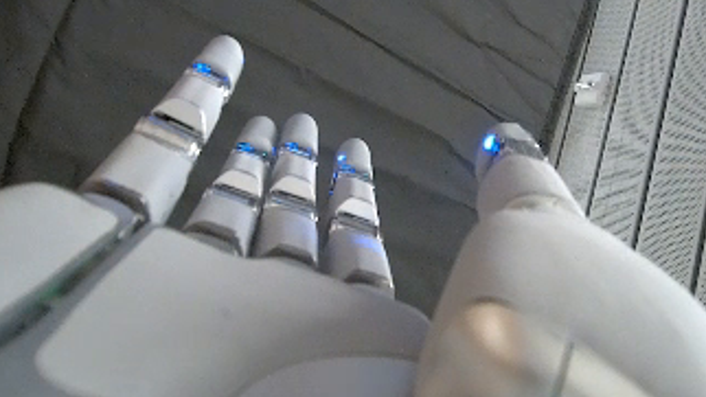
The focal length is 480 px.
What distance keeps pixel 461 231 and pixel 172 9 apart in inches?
22.19

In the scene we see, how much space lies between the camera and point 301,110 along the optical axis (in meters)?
0.701

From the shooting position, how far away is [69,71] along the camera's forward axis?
55.9 cm

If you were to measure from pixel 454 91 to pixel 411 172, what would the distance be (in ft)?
0.501

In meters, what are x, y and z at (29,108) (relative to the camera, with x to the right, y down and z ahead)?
(-0.353, -0.094, 0.548)

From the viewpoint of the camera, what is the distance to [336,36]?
711 mm

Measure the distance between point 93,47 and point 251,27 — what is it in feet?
0.623

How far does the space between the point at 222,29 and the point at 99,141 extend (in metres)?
0.196

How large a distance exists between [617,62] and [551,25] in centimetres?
105.7

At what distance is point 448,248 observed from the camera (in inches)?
33.69

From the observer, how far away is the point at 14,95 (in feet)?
1.765

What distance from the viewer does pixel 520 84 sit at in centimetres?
87.0

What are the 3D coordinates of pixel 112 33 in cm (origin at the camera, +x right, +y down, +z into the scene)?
(-28.2, -18.1, 57.4)

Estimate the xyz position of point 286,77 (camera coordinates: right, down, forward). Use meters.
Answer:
(-0.094, -0.161, 0.684)

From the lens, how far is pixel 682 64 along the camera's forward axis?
4.900 ft

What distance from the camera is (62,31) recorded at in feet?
1.804

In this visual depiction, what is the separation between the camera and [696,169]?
1369mm
